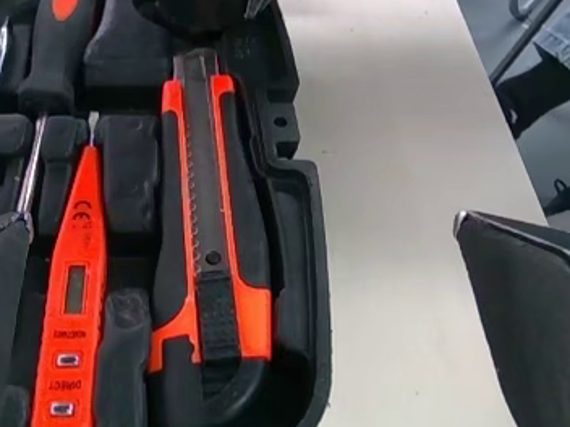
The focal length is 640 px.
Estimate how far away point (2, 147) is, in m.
0.23
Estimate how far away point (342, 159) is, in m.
0.26
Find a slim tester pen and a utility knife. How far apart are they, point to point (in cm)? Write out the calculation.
Slim tester pen: pixel (70, 316), depth ≈ 19.2 cm
Utility knife: pixel (212, 233), depth ≈ 21.1 cm
Gap across the image ≈ 4.9 cm
Depth gap = 21.1 - 19.2 = 1.9 cm
Straight-line distance = √(gap across the image² + depth gap²) = √(4.9² + 1.9²) = 5.3 cm
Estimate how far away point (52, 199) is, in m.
0.22
